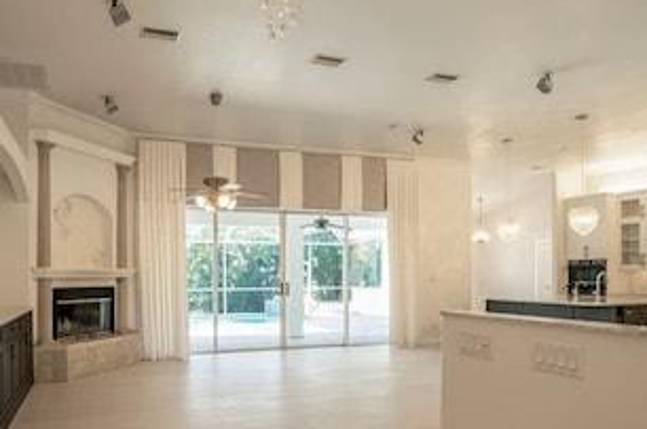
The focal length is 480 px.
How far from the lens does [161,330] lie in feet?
22.4

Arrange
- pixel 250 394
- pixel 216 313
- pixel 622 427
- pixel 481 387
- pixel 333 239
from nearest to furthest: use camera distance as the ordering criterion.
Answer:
pixel 622 427 < pixel 481 387 < pixel 250 394 < pixel 216 313 < pixel 333 239

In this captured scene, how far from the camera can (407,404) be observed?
4907mm

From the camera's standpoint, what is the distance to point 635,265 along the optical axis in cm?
912

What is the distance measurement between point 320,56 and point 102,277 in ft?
13.8

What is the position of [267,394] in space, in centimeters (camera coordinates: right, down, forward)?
(-68, 202, 511)

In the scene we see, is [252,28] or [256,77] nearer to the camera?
[252,28]

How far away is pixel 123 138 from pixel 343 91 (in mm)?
3356

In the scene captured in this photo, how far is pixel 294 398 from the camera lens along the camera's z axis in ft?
16.4

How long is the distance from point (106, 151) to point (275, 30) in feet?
15.2

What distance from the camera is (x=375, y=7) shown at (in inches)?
157

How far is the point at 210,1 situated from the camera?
143 inches

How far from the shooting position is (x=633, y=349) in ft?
6.44

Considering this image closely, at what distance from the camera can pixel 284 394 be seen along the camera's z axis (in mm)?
5150

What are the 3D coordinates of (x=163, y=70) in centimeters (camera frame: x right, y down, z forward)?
(-166, -141, 477)

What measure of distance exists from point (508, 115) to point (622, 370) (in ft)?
17.8

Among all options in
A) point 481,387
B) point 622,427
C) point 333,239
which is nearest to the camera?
point 622,427

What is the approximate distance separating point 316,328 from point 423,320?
2015mm

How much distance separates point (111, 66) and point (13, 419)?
3446 millimetres

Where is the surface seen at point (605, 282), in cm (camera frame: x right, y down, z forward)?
(462, 127, 918)

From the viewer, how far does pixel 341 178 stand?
880 cm

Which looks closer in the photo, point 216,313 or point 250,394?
point 250,394
